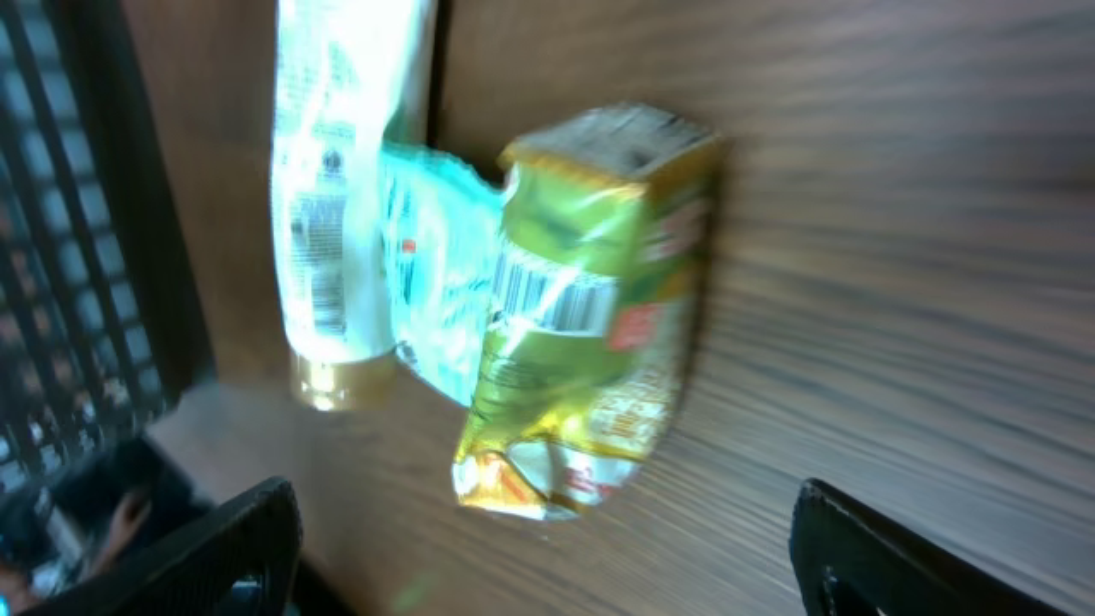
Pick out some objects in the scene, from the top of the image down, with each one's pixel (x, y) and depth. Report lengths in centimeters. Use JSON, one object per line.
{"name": "white plastic tube", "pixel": [351, 72], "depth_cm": 19.1}
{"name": "light blue packet", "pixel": [440, 235], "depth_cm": 19.7}
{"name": "green snack packet", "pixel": [592, 295], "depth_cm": 13.1}
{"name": "black plastic basket", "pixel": [101, 327], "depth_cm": 40.4}

